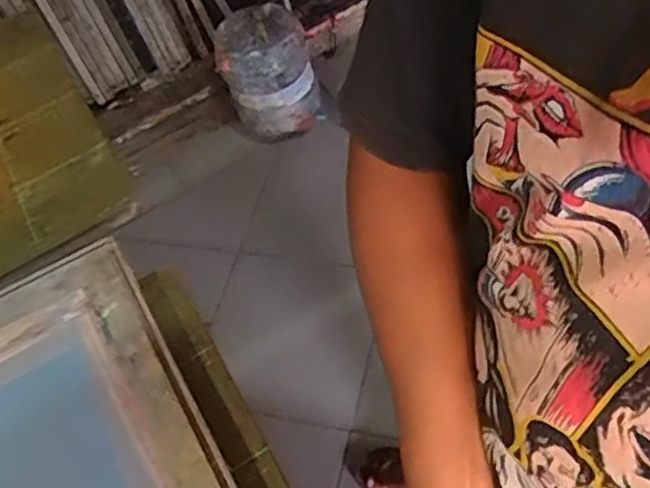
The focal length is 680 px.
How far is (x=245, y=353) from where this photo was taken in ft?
5.418

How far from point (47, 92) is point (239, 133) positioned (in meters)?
1.003

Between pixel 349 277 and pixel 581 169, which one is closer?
pixel 581 169

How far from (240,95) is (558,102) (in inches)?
60.85

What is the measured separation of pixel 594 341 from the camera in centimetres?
29.6

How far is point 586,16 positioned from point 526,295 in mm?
139

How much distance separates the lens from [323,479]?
5.201ft

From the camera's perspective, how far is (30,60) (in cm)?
85.0

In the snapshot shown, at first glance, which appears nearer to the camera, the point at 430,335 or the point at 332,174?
the point at 430,335

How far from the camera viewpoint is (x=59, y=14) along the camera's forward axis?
1686 millimetres

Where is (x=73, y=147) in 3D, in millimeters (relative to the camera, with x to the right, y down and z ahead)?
(-293, -112, 800)

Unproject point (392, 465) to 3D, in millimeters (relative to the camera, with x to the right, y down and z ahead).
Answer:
(132, 434, 1327)

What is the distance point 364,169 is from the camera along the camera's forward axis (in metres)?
0.419

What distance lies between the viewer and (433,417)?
1.332 feet

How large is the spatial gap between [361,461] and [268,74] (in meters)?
0.943

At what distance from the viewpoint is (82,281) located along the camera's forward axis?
22.98 inches

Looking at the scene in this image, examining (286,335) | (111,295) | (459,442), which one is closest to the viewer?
(459,442)

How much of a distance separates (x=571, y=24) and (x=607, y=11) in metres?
0.015

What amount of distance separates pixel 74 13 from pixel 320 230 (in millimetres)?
817

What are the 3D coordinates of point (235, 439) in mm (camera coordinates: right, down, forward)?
(-67, 146, 511)

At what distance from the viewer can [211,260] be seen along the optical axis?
1788 millimetres

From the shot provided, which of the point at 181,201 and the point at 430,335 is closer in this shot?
the point at 430,335

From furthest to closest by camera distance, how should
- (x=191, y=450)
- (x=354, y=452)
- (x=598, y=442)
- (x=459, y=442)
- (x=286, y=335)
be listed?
(x=286, y=335)
(x=354, y=452)
(x=191, y=450)
(x=459, y=442)
(x=598, y=442)
